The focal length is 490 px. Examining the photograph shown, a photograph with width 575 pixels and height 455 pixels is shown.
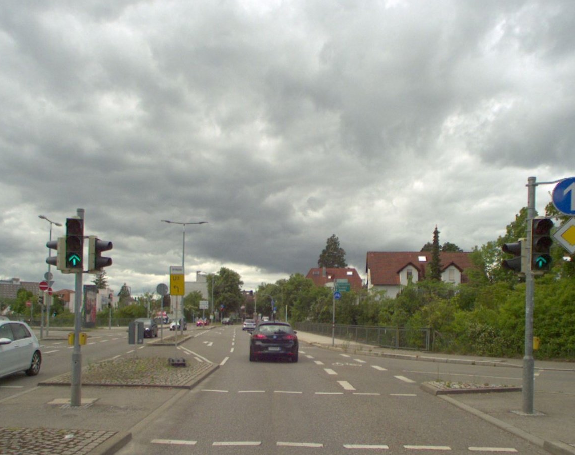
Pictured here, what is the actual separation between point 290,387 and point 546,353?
11.9 metres

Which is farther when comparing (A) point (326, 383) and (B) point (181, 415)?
(A) point (326, 383)

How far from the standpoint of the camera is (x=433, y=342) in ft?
70.5

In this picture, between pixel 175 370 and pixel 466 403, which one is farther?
pixel 175 370

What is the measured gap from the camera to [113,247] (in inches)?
328

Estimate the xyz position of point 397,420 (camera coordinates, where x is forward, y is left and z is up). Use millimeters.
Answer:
(6935, -1643, -2835)

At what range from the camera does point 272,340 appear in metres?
15.8

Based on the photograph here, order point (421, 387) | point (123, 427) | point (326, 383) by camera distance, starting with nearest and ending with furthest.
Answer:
point (123, 427)
point (421, 387)
point (326, 383)

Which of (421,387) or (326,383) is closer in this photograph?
(421,387)

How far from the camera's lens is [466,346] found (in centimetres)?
1998

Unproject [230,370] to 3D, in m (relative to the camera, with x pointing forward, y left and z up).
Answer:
(13.38, 1.62, -4.03)

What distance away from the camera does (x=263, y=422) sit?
666cm

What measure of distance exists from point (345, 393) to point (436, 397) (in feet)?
5.78

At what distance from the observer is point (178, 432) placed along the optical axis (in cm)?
593

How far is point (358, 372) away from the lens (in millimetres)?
13364

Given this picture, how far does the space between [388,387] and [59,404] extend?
266 inches

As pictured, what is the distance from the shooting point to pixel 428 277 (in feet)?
185

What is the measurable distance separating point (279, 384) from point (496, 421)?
16.5 feet

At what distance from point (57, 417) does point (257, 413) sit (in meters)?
2.98

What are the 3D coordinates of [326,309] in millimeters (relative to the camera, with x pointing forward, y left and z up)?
(60106, -4814, -10201)

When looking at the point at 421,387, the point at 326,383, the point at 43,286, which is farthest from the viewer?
the point at 43,286

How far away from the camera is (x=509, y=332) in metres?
18.7

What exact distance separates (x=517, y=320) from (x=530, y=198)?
39.8 ft
